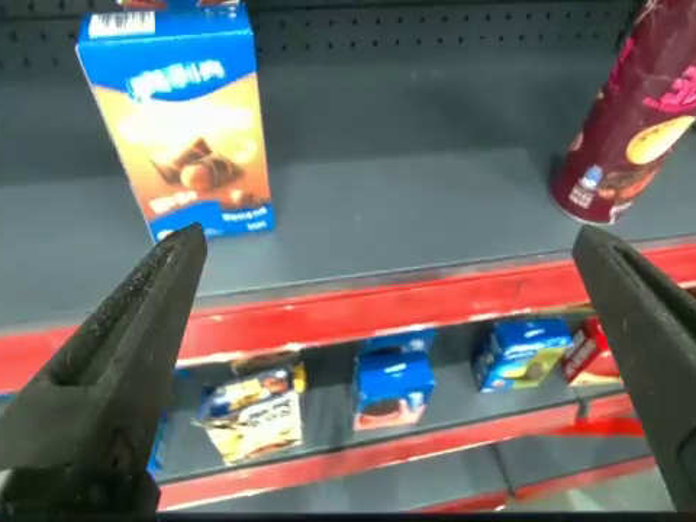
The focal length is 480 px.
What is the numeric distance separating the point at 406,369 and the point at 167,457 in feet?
1.15

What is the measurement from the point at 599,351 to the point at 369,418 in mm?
343

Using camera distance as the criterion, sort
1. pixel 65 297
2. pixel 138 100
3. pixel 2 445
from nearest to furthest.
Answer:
pixel 2 445 < pixel 138 100 < pixel 65 297

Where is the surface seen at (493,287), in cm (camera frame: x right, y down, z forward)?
(11.2, 2.1, 36.0)

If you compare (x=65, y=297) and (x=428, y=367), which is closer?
(x=65, y=297)

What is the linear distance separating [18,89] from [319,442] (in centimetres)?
54.8

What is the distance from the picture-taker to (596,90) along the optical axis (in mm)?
521

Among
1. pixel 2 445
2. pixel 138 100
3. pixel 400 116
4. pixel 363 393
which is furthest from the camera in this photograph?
pixel 363 393

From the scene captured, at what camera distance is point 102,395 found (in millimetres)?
76

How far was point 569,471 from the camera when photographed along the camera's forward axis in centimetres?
106.0

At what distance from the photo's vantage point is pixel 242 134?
28.5 cm

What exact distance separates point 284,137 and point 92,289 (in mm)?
209

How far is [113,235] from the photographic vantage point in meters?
0.35

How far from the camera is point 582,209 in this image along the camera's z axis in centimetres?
38.1

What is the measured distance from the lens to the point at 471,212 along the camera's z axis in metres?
0.39

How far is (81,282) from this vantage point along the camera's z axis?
0.32 m

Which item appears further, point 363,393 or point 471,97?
point 363,393

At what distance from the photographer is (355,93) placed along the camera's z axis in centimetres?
48.2

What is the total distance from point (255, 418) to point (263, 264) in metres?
0.29

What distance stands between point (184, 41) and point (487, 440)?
69.0 centimetres

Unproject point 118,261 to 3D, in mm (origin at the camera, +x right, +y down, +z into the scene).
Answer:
(-160, 1, 333)

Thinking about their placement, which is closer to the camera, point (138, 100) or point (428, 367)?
point (138, 100)

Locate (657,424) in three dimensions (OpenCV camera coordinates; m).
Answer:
(0.060, 0.032, 0.090)
